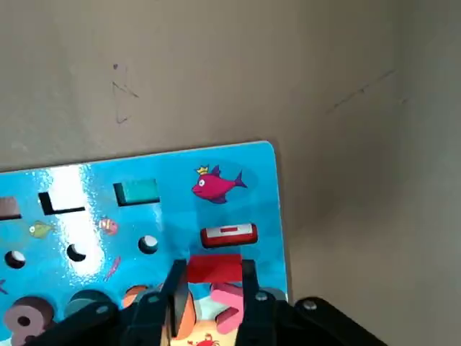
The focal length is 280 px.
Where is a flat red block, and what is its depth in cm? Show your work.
Position in the image: (214, 268)
Opposite edges: (213, 254), (214, 283)
Span in pixels = √((214 - 213)² + (283 - 254)²) = 29 px
Actual span ≈ 1.6 cm
Depth = focal length · actual span / span in pixels = 280 · 1.6 / 29 = 15.4 cm
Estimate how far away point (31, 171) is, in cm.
15.8
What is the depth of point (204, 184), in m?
0.159
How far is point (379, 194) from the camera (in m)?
0.165
